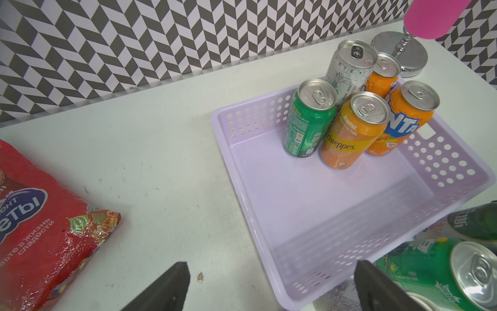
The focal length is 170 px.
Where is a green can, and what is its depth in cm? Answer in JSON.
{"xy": [313, 109], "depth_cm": 23.6}
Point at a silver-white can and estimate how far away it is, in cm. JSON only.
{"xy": [354, 59], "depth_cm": 23.0}
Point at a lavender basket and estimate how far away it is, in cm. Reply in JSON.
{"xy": [325, 217], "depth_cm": 28.9}
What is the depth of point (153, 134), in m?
0.34
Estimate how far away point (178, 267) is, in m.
0.08
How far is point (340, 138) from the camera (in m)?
0.26
